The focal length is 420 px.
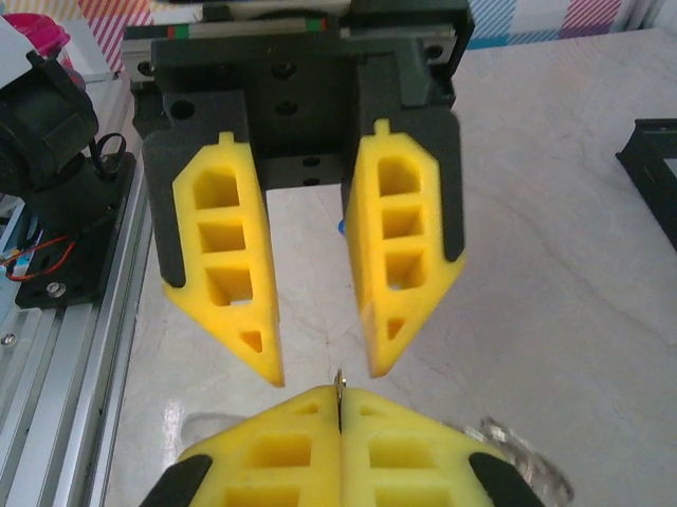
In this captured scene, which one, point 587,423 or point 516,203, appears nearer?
point 587,423

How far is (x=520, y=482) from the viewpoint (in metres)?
0.057

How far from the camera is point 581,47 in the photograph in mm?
589

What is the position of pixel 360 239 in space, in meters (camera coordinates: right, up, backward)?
(0.007, 0.004, -0.114)

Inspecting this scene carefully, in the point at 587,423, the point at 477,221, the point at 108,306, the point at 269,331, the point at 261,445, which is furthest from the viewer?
the point at 477,221

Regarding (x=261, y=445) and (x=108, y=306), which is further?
(x=108, y=306)

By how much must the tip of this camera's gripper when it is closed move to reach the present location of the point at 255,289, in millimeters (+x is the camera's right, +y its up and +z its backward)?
(-21, 27, -9)

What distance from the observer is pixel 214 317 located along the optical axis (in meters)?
0.101

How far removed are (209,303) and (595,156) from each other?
466mm

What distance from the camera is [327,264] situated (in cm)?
36.2

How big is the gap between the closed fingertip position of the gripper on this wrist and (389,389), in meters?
0.208

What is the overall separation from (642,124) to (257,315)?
1.490 feet

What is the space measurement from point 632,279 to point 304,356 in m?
0.272

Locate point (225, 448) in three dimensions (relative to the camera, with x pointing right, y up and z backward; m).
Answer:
(-0.017, -0.031, -0.066)

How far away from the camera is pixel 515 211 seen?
15.34 inches

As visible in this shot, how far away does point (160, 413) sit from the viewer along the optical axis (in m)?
0.286

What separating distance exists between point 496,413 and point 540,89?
430mm

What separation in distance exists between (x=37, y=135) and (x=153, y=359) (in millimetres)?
184

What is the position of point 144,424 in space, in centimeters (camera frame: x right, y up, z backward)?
(-13.0, -11.6, -28.2)

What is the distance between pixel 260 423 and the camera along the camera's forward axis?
0.242 ft

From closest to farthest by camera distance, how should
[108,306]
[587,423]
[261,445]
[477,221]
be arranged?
[261,445] < [587,423] < [108,306] < [477,221]

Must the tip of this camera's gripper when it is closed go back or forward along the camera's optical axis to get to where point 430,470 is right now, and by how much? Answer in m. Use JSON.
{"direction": "back", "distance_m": 0.033}

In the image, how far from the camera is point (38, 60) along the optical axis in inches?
11.82

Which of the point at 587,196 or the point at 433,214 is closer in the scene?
the point at 433,214

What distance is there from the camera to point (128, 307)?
34.5 cm

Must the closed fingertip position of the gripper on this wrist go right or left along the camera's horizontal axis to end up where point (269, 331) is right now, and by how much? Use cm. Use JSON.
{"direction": "left", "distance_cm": 1.7}

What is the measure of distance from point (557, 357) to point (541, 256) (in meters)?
0.095
